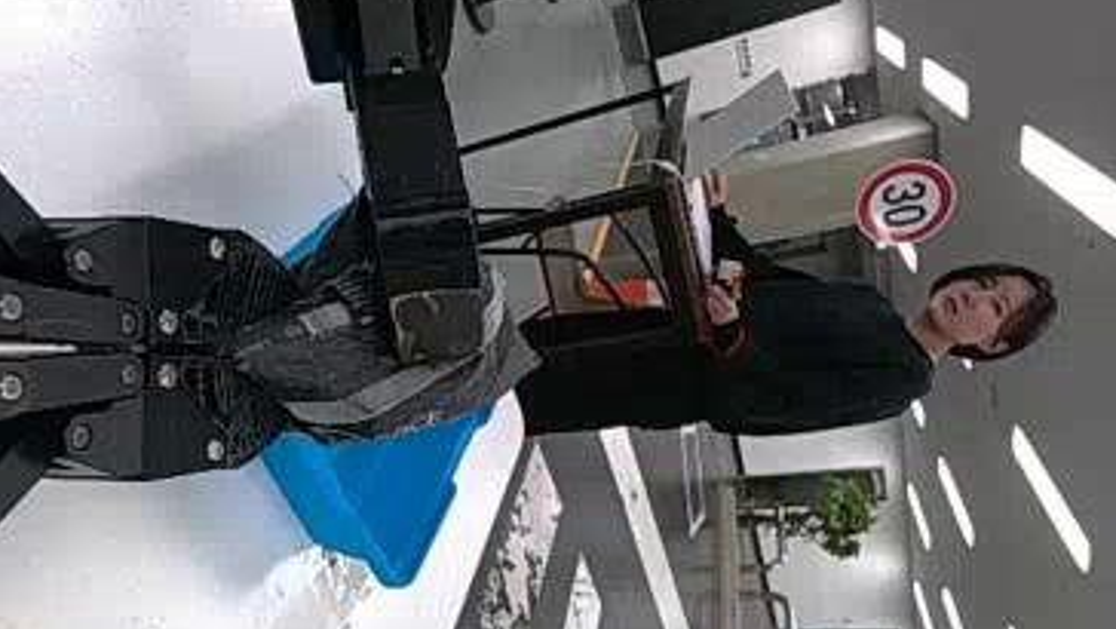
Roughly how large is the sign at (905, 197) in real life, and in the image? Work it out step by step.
Actual size ≈ 38.4 cm
Edges: (905, 161), (905, 240)
Size in the image = 240 - 161 = 79 px
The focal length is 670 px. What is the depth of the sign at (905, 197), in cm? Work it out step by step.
Distance from the camera = focal length * actual size / size in the image = 670 * 38.4 / 79 = 325.7 cm
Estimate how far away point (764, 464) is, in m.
8.450
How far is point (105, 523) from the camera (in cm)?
35.1
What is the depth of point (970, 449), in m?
5.883
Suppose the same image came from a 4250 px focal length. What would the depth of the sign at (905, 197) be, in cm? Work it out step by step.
Distance from the camera = focal length * actual size / size in the image = 4250 * 38.4 / 79 = 2065.8 cm
